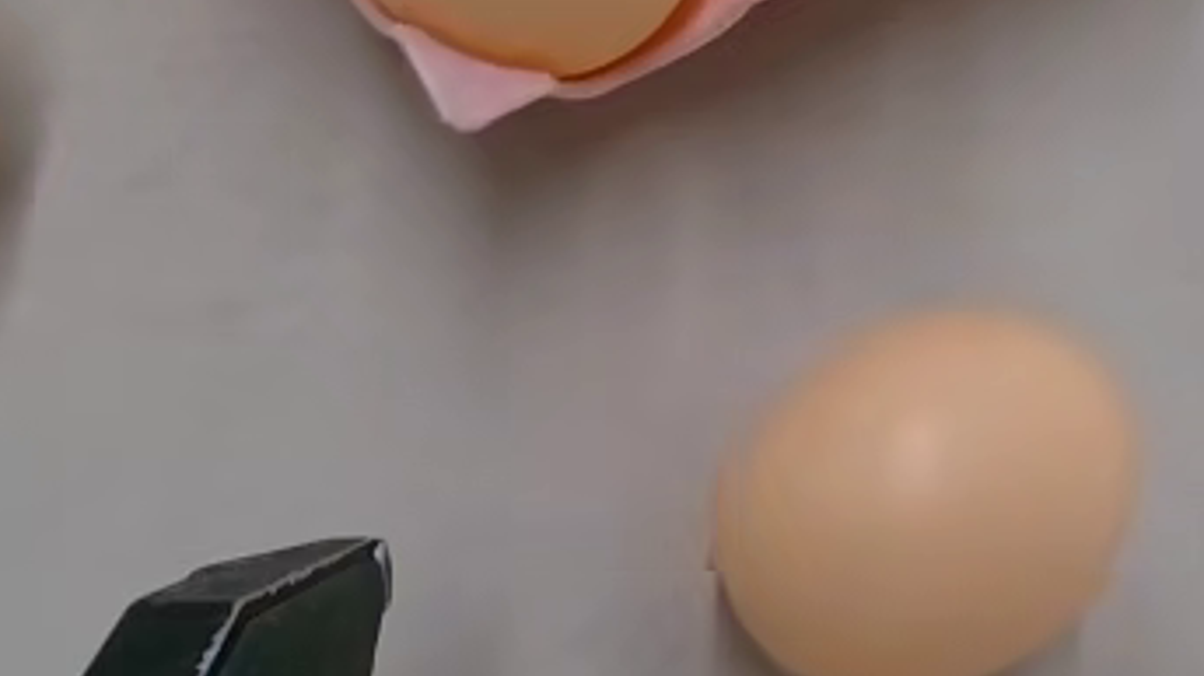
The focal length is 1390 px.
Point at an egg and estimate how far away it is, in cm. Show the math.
Position in the image: (922, 513)
Endpoints: (730, 605), (1124, 408)
Apparent span = √((1124 - 730)² + (605 - 408)²) = 441 px
True span ≈ 4.6 cm
Distance = focal length · true span / apparent span = 1390 · 4.6 / 441 = 14.5 cm
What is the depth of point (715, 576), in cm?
15.6
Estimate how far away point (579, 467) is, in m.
0.154
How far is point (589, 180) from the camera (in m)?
0.162
